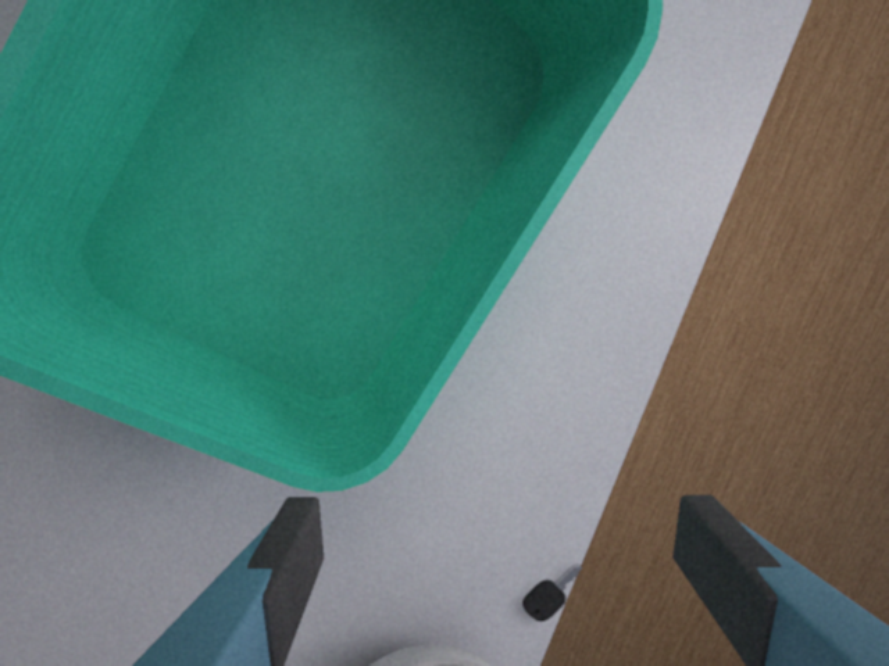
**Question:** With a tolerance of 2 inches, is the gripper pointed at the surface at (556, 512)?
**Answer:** No.

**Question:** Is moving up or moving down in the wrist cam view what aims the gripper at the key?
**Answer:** Down.

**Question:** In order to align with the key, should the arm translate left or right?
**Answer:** Right.

